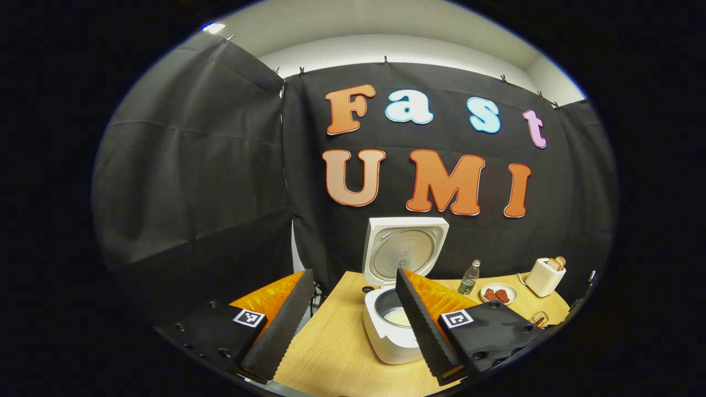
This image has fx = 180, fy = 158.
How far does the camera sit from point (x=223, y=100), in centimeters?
45.8

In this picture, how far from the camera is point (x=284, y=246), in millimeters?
907

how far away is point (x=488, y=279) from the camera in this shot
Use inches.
24.4

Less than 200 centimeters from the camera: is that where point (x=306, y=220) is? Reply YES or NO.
YES

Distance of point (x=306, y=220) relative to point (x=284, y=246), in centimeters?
21.2

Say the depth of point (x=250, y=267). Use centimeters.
62.9

